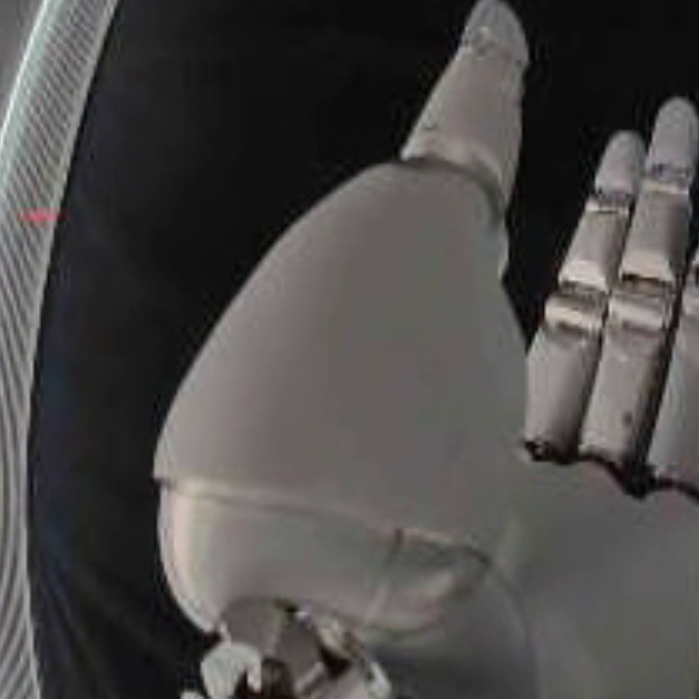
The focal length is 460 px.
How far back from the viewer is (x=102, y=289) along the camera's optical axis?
1.064 meters

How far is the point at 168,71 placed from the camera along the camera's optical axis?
1.058 metres

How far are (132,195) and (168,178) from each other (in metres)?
0.145

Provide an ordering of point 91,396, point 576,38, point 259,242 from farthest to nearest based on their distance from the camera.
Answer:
point 91,396
point 259,242
point 576,38

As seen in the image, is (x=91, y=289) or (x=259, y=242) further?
(x=91, y=289)

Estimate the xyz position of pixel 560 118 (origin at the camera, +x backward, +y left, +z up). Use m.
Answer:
(-0.544, -0.287, 0.251)

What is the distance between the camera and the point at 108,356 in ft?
3.333

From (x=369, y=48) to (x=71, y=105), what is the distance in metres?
1.101

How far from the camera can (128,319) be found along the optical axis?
38.96 inches

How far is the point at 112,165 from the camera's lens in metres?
1.131

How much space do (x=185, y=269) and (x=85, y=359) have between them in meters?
0.392

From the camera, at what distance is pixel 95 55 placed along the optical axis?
1313 millimetres

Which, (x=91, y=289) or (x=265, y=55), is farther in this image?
(x=91, y=289)

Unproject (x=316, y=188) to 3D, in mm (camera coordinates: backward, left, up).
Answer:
(-755, 60, 212)

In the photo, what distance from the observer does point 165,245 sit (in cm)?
95.5

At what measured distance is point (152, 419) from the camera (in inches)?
35.98

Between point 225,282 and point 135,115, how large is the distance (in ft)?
1.906

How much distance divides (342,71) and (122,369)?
2.273 feet

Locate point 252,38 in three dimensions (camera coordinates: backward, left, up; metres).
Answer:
(-0.902, 0.238, 0.522)

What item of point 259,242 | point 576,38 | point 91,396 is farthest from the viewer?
point 91,396

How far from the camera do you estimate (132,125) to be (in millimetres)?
1110

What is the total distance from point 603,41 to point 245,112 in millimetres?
687
